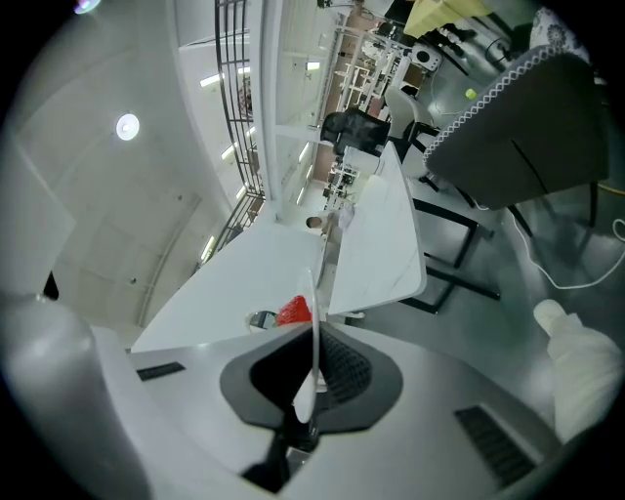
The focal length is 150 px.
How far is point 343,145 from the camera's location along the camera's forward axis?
4.025 feet

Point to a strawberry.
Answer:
(293,311)

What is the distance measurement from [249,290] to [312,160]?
701.2cm

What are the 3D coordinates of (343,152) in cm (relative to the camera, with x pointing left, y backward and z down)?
(-28.8, -133.2, -99.4)

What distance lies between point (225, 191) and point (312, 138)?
15.367ft

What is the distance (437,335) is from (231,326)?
2435 mm

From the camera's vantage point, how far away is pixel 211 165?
13.308 feet

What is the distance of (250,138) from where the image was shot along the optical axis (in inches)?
129.78

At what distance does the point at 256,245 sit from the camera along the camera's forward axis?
8.216 feet

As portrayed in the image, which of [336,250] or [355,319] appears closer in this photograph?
[355,319]

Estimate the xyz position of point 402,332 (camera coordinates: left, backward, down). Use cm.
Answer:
(-78.1, -109.9, 73.4)

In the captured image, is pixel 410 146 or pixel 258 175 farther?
pixel 258 175

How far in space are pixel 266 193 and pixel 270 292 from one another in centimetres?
361.3

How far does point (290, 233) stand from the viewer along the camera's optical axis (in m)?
2.733

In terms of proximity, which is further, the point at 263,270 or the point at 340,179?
the point at 340,179

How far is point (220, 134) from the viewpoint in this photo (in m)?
4.327

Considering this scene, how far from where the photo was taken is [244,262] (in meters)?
2.337

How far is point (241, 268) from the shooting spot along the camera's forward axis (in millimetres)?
2289
